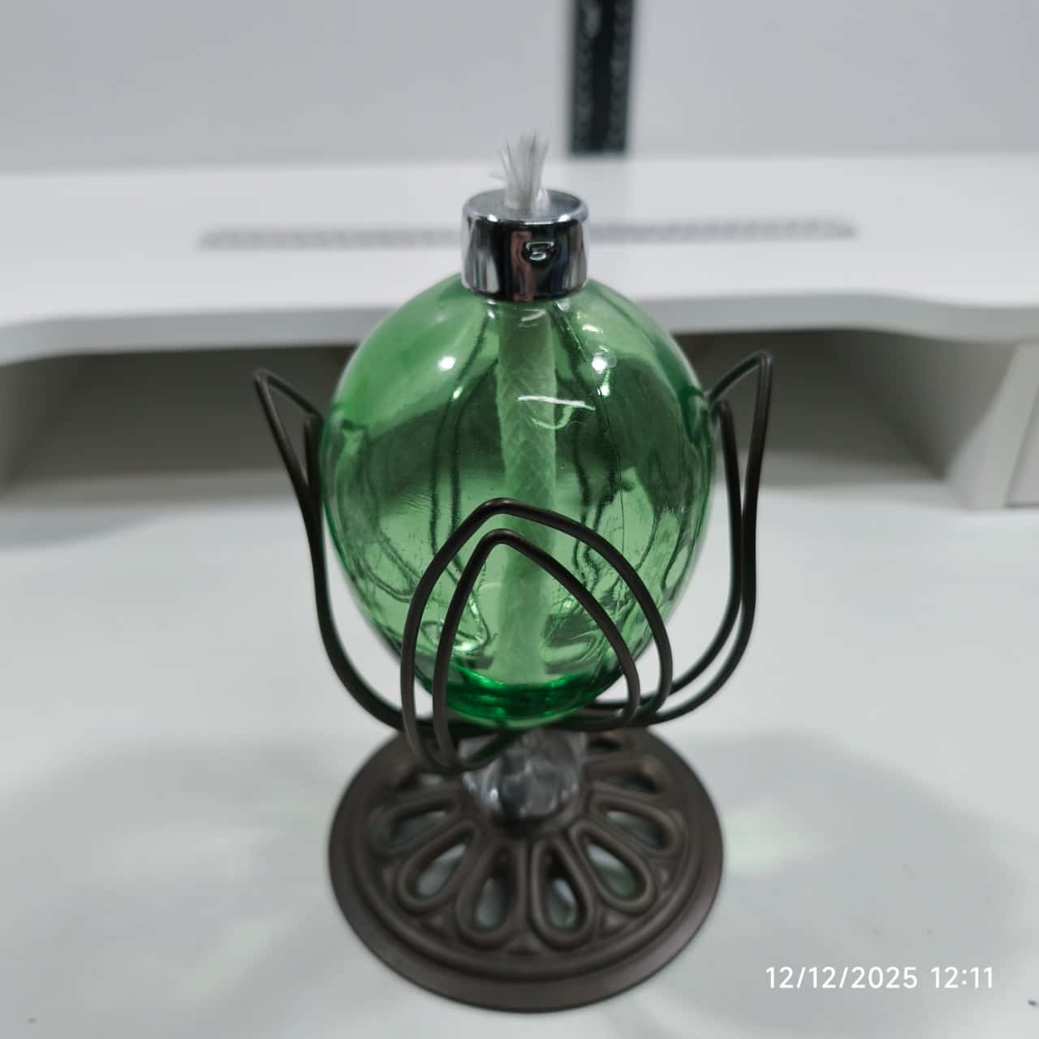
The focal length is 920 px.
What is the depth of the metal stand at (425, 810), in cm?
22.6
